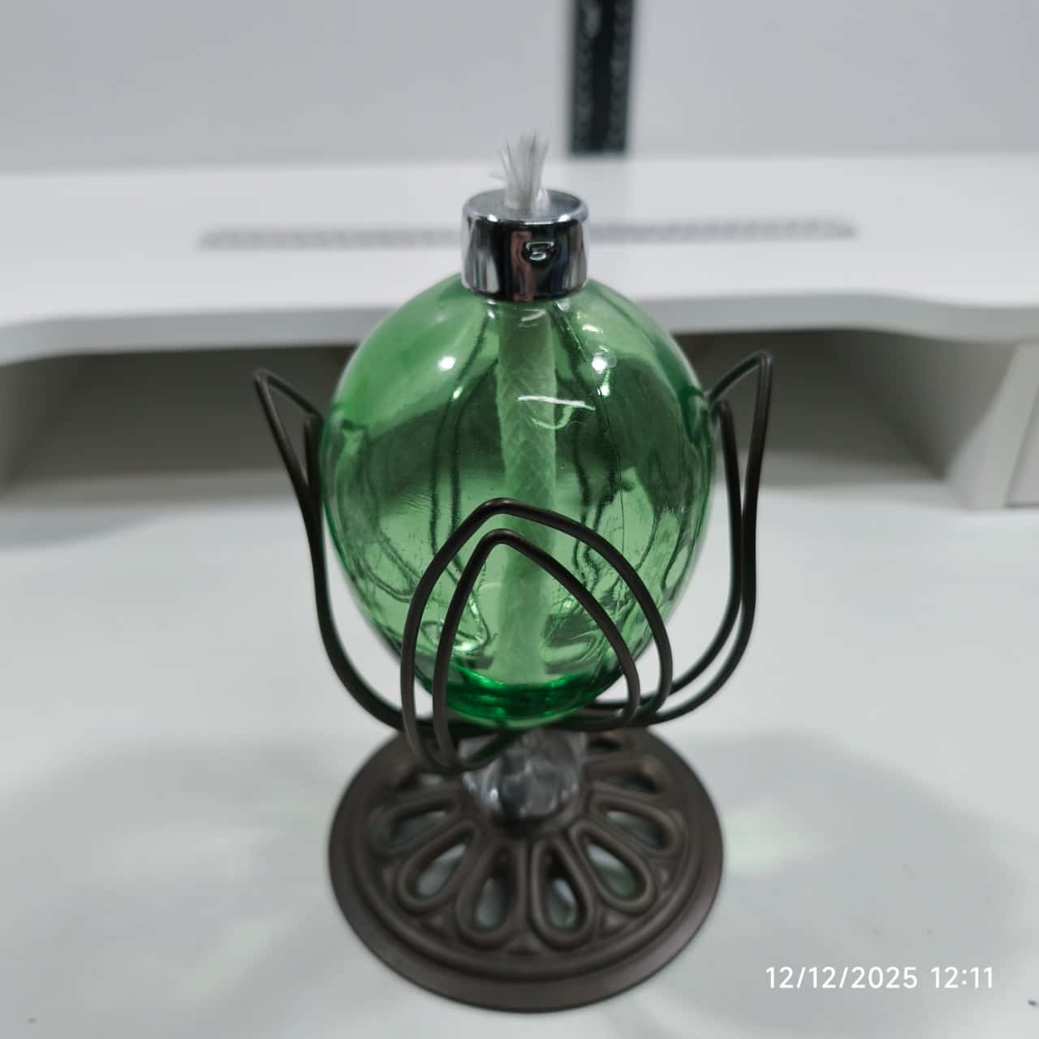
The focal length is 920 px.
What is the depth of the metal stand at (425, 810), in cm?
22.6
